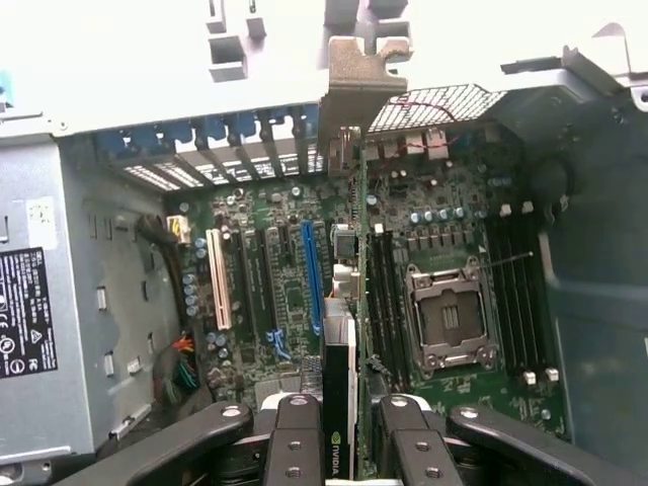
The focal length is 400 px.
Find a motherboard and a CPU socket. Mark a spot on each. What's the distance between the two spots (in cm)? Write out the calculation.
Motherboard: pixel (460, 333), depth ~ 35.2 cm
CPU socket: pixel (447, 313), depth ~ 35.3 cm
Difference across the image ~ 2.1 cm
Depth difference = 35.3 - 35.2 = 0.1 cm
Distance = sqrt(difference across the image**2 + depth difference**2) = sqrt(2.1**2 + 0.1**2) = 2.1 cm
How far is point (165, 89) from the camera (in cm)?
20.5
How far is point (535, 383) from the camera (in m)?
0.340
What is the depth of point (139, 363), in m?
0.267
